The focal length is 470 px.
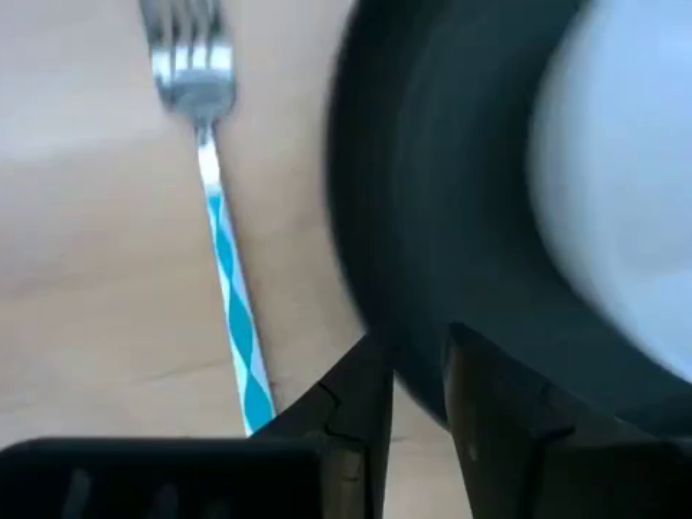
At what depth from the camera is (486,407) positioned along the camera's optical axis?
0.07 m

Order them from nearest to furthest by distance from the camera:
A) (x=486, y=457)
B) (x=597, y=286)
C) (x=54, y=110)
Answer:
(x=486, y=457) → (x=597, y=286) → (x=54, y=110)

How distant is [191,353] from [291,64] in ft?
0.40

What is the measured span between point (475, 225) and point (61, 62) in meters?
0.17

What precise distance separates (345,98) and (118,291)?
11.5 centimetres

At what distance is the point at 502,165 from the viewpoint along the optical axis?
0.611 ft

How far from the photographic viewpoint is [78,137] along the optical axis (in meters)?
0.18

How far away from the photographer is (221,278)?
188 millimetres

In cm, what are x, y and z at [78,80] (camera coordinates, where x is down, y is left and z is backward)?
(-6.6, 9.8, -17.4)

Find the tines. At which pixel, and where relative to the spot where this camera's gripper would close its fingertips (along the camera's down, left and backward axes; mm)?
[188,65], offset (-92, 73, -67)

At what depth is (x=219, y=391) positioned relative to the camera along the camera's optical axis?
194 mm

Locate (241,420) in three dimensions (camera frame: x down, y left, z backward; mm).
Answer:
(67, 44, -197)

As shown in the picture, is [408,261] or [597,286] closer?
[597,286]

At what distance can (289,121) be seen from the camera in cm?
18.2

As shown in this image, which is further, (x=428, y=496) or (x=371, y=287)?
(x=428, y=496)

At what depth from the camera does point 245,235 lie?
0.19m

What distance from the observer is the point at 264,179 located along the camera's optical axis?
18.5cm

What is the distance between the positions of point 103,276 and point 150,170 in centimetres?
4.5
